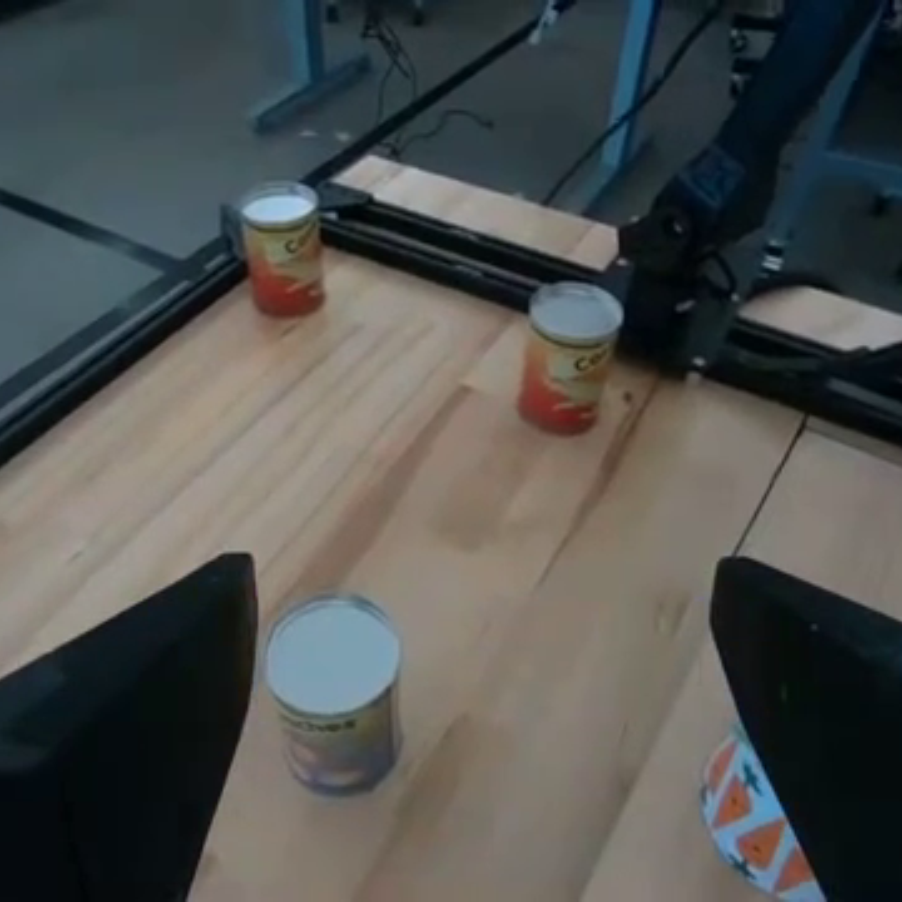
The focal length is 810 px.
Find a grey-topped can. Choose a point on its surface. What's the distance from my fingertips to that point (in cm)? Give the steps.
Where the fingertips would meet: pixel (499, 600), depth ≈ 11.0 cm
Grey-topped can: pixel (334, 690), depth ≈ 38.5 cm
Forward = object depth - fingertip depth = 38.5 - 11.0 = 27.5 cm
Right of the fingertips ≈ -5.3 cm
Down from the fingertips ≈ 9.1 cm
Distance = √(forward² + right² + down²) = √(27.5² + (-5.3)² + 9.1²) = 29.4 cm
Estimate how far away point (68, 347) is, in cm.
220.6
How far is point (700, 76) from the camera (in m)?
3.369
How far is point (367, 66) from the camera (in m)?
3.458
